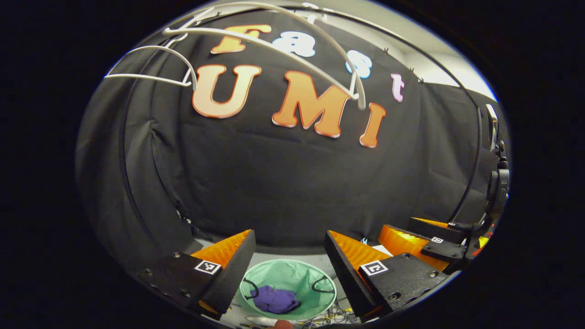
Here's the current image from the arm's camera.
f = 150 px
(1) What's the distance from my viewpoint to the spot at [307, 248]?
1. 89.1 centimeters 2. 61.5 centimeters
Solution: 1.
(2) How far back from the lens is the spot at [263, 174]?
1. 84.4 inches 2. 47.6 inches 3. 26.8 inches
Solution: 3.
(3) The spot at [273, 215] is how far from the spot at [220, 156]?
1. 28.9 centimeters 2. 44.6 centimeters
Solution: 2.
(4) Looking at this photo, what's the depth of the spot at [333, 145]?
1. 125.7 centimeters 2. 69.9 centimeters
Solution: 2.
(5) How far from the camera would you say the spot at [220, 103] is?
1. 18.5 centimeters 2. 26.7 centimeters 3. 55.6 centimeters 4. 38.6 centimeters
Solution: 3.
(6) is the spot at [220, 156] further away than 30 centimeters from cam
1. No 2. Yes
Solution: 2.
